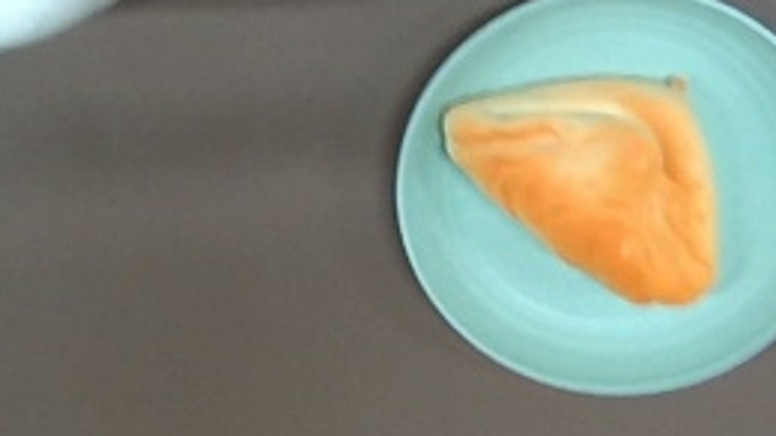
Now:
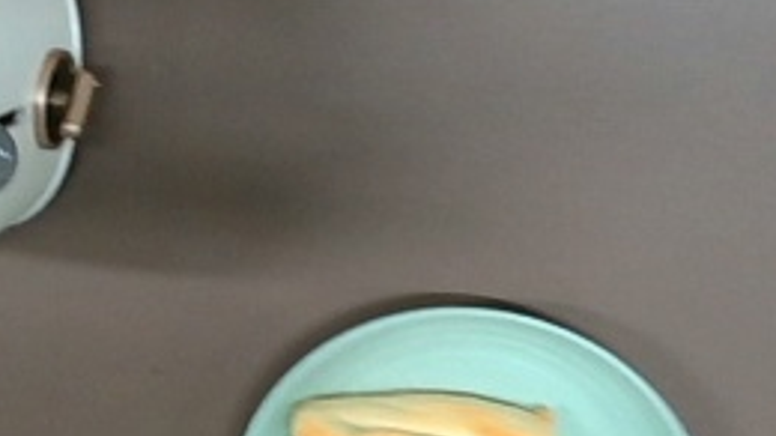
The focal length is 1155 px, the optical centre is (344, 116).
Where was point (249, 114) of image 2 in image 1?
out of view
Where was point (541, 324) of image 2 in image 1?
out of view
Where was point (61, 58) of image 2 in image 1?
out of view
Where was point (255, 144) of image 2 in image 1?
out of view
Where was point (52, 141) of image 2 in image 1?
out of view
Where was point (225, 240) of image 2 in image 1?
out of view
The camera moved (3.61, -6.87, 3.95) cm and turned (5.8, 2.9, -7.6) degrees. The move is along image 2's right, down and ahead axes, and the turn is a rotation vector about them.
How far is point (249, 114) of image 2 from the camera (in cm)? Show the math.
Same point in image 1: out of view, so can't triangulate
Depth ≈ 48.1 cm
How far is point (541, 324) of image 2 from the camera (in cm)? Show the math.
Same point in image 1: out of view, so can't triangulate
Depth ≈ 47.3 cm
